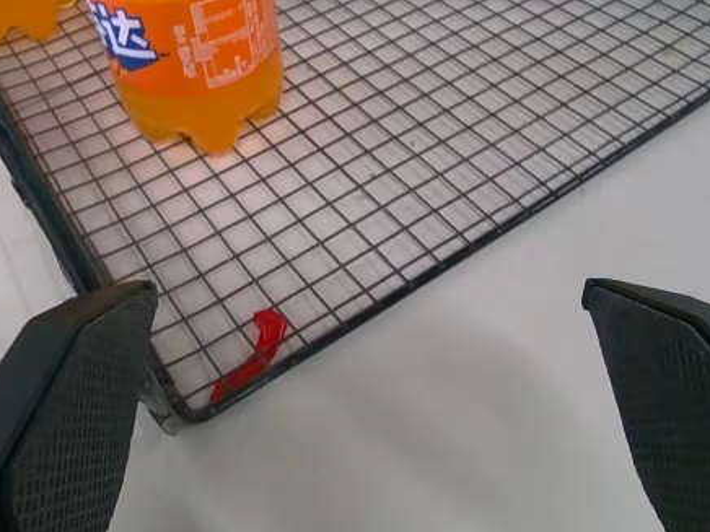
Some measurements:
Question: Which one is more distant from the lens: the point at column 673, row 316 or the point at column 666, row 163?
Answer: The point at column 666, row 163

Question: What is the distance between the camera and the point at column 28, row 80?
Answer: 0.264 m

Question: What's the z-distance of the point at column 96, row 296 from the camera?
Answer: 0.090 m

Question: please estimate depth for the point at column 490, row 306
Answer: 0.196 m

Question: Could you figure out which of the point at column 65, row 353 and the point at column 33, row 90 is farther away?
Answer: The point at column 33, row 90

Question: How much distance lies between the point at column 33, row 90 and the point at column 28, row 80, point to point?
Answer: 0.006 m

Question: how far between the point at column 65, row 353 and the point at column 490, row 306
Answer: 0.145 m

